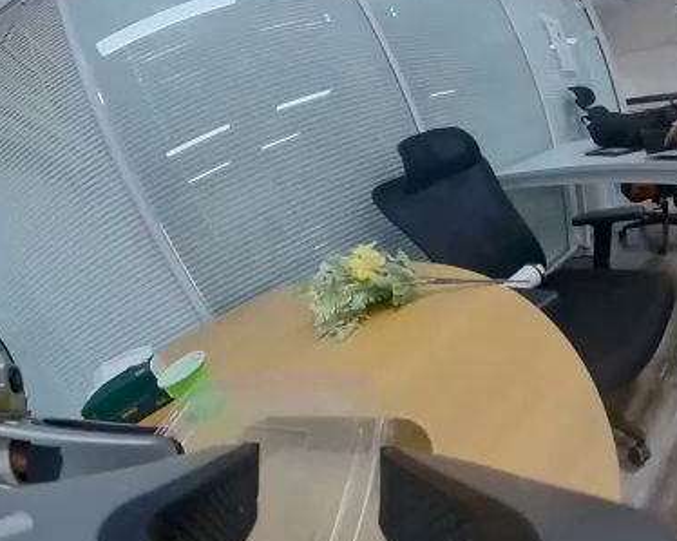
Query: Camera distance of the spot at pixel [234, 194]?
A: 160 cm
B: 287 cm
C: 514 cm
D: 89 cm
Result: D
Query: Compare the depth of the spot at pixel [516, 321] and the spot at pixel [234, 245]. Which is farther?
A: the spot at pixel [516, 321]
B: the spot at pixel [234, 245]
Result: B
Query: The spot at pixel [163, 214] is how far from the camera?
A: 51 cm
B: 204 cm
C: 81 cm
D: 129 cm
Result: C
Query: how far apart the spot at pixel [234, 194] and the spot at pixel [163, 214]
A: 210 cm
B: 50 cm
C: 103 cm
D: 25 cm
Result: D
